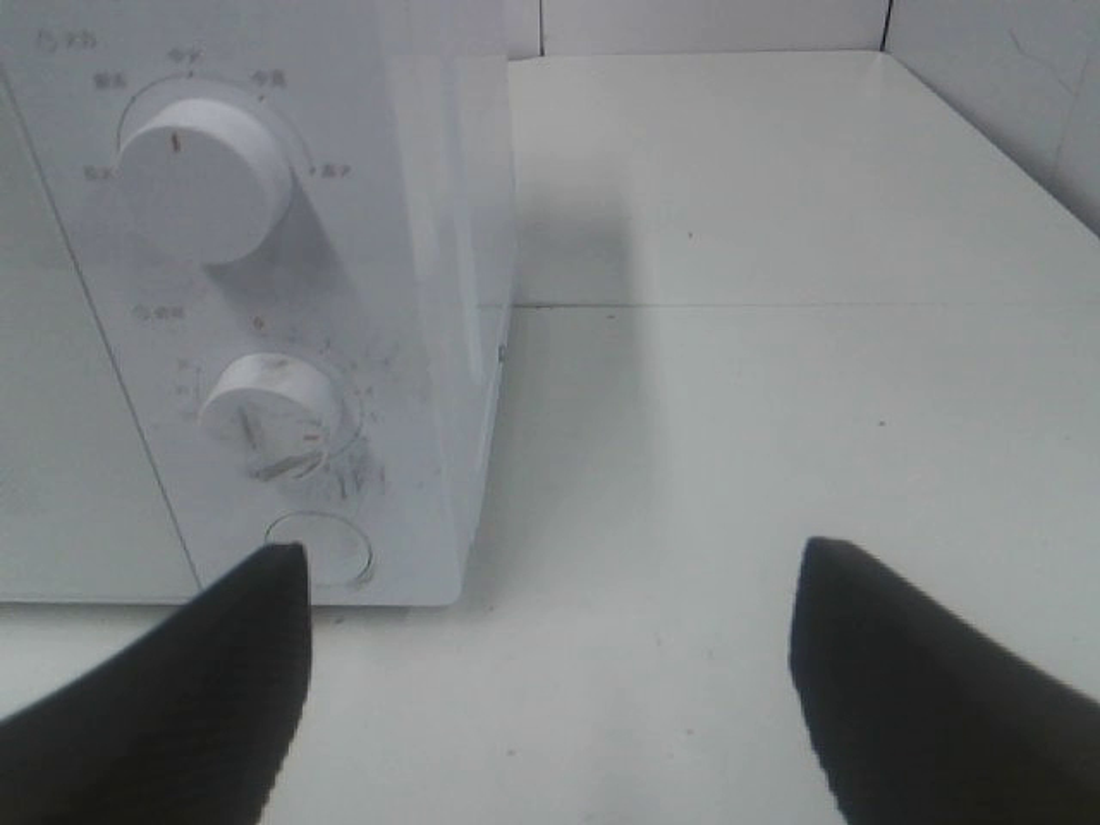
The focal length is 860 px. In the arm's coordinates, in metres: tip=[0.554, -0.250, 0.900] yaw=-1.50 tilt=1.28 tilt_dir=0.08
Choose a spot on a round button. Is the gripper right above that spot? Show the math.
Round button: at (203, 172)
Where the gripper would land: below the picture
Error right in the picture ≈ -0.080 m
Error up in the picture ≈ 0.116 m
Picture right, in the arm's axes = (cos(yaw), sin(yaw)) = (cos(-1.50), sin(-1.50)) = (0.071, -0.997)
Picture up, in the arm's axes = (-sin(yaw), cos(yaw)) = (0.997, 0.071)
Move = error right × picture right + error up × picture up = -0.080 × (0.071, -0.997) + 0.116 × (0.997, 0.071) = (0.110, 0.088) m
Target = tip + move = (0.554, -0.250) + (0.110, 0.088) = (0.664, -0.162) m
Distance to move = √(0.110² + 0.088²) = 0.141 m
Lined up (within 0.02 m)? 0.141 ≥ 0.02, so no
